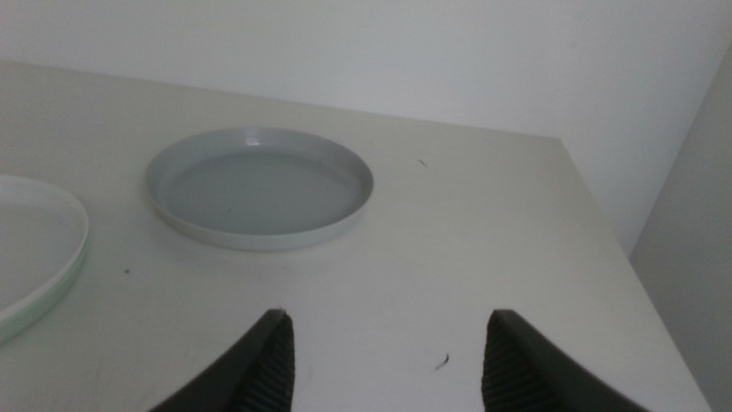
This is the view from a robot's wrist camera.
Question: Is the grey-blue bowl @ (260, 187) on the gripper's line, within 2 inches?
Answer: No

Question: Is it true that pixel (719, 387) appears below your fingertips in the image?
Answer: Yes.

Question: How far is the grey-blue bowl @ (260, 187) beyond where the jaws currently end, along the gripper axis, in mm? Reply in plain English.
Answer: For the fingertips to be even with the grey-blue bowl @ (260, 187), the arm must advance 327 millimetres.

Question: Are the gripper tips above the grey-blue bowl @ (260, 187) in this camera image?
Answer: No.

